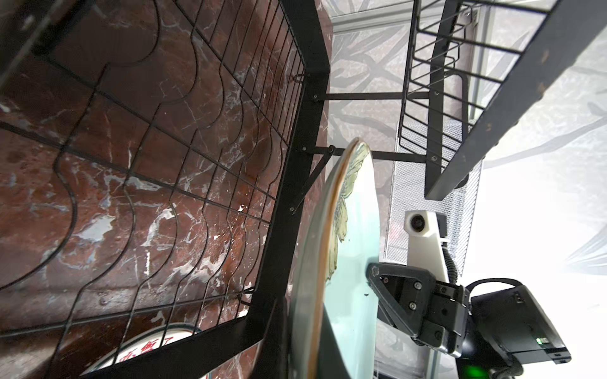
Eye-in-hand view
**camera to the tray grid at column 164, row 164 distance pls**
Depth: 19.4 centimetres.

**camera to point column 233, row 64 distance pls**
Depth: 26.0 centimetres.

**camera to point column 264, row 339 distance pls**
Depth: 6.9 centimetres.

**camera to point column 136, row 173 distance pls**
Depth: 17.1 centimetres.

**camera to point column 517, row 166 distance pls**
Depth: 53.1 centimetres.

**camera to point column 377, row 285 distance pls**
Depth: 21.8 centimetres.

